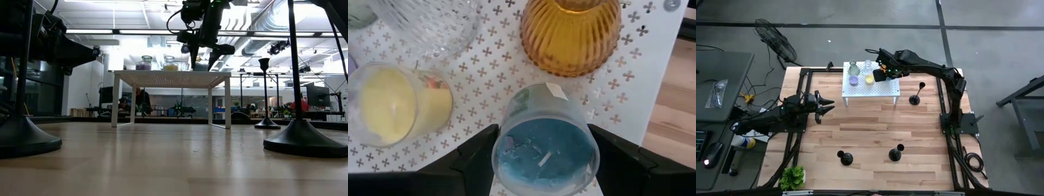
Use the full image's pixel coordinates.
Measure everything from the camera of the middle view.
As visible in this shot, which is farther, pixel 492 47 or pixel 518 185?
pixel 492 47

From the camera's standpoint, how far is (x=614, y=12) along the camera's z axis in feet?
0.305

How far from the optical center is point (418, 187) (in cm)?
3.8

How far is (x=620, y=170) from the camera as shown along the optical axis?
7.0 cm

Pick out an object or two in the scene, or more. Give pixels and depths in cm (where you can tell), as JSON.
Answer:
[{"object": "clear ribbed glass", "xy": [429, 20]}, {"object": "blue candle jar", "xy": [544, 146], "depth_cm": 8.9}, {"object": "amber ribbed glass", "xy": [570, 31]}, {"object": "yellow candle jar", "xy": [395, 105], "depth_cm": 11.8}]

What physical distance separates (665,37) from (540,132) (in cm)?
10.9

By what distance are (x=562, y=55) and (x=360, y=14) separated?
16.7 cm

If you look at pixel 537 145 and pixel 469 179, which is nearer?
pixel 469 179

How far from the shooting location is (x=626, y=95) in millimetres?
126

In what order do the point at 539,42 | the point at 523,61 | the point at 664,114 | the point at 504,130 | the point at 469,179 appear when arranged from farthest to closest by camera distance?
the point at 664,114, the point at 523,61, the point at 539,42, the point at 504,130, the point at 469,179

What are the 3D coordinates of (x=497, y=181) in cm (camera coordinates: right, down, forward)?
(-1.9, 6.6, 14.7)

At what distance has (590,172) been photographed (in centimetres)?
8.8

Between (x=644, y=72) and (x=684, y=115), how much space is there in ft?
0.673

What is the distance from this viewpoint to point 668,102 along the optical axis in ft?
0.853

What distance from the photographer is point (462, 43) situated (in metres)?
0.144

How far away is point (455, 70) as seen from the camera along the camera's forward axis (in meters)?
0.149

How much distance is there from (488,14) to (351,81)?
0.335 feet

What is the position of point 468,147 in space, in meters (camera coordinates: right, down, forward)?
(-0.021, 0.020, 0.075)
